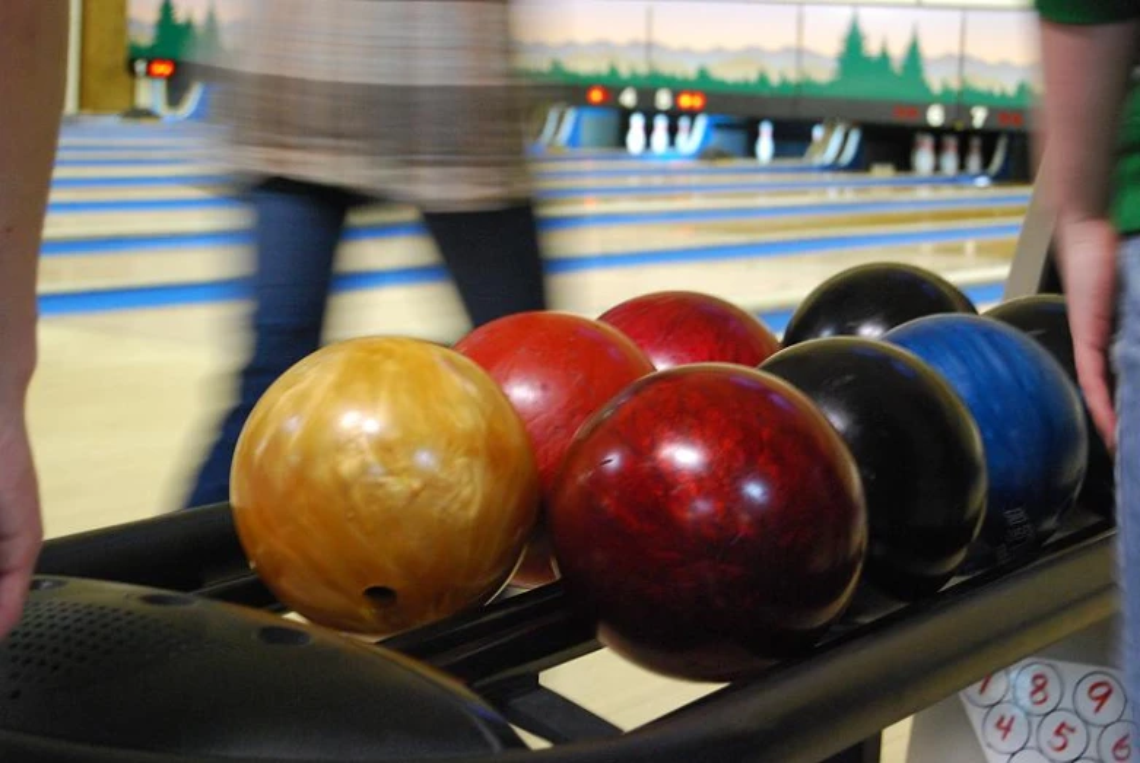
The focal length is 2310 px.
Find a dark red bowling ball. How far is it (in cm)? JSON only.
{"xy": [710, 521], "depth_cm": 165.5}
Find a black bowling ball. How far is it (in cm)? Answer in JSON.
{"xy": [898, 454], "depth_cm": 179.5}
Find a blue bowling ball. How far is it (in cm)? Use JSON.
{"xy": [1009, 422], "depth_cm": 194.6}
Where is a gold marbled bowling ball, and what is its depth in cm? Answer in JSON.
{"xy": [383, 486], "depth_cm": 169.5}
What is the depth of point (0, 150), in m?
1.272
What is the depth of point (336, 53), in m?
2.053
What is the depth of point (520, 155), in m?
2.131
